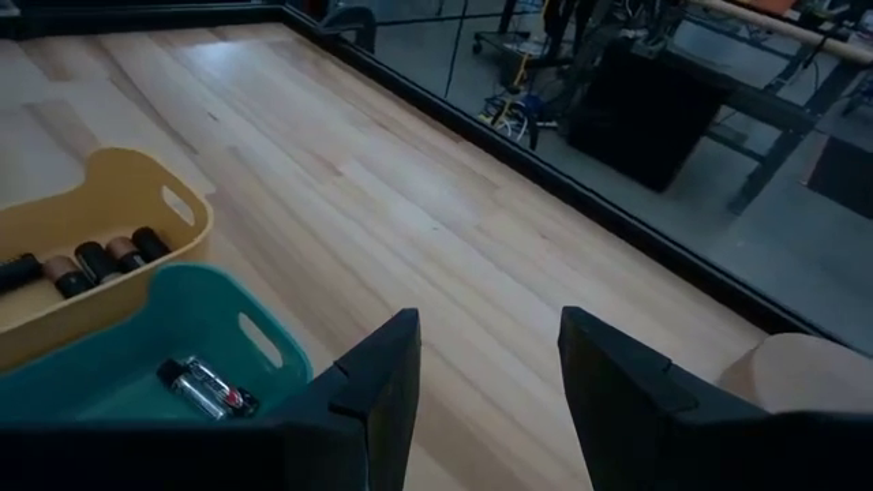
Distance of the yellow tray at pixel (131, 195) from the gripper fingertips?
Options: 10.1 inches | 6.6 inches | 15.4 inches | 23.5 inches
10.1 inches
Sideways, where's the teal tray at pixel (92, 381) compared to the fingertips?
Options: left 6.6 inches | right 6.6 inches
left 6.6 inches
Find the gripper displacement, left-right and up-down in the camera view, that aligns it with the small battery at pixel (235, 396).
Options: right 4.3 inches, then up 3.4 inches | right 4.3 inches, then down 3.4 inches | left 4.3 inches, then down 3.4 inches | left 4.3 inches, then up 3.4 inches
left 4.3 inches, then down 3.4 inches
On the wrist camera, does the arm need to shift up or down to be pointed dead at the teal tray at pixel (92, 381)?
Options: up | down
down
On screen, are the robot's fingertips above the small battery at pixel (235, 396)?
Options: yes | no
yes
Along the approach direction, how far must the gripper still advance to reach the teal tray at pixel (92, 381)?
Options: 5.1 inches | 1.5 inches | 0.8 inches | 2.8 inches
2.8 inches
